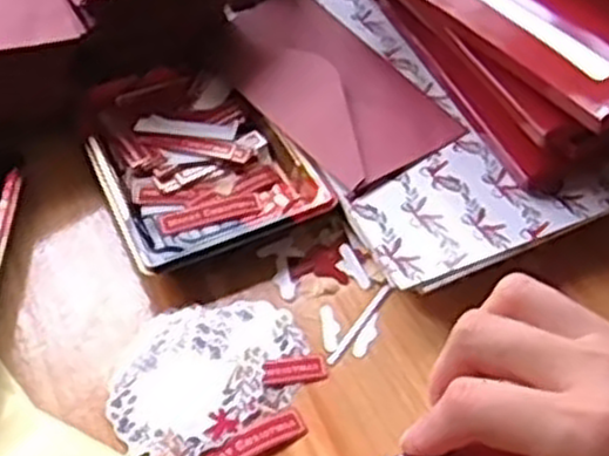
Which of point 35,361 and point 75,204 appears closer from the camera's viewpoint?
point 35,361

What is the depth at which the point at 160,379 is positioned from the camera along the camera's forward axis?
0.451m

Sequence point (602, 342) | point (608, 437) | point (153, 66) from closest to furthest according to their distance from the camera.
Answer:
point (608, 437) < point (602, 342) < point (153, 66)

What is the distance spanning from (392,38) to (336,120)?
0.098 metres

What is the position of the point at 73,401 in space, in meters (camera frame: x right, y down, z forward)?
(-0.111, 0.084, 0.448)

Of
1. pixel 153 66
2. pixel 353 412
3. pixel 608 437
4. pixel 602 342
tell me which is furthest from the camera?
pixel 153 66

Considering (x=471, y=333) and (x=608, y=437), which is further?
(x=471, y=333)

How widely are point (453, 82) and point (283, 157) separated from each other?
11.3 centimetres

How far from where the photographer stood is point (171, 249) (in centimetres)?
51.0

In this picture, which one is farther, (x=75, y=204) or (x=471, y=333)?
(x=75, y=204)

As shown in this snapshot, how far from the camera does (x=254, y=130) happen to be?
55.9cm

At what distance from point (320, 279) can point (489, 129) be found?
13.2 centimetres

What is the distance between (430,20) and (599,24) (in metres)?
0.097

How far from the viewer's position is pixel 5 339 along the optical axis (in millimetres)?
477

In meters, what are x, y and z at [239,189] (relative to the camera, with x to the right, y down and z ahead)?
(-0.037, -0.023, 0.534)

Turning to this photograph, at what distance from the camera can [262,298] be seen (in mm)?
485

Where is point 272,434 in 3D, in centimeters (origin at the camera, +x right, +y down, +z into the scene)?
(-1.4, 9.8, 43.0)

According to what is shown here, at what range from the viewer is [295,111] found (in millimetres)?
538

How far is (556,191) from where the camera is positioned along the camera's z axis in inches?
19.36

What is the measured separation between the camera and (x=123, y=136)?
1.824ft

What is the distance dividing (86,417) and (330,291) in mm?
138

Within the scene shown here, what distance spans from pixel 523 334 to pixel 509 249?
0.185 m

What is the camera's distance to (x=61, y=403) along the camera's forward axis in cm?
44.8
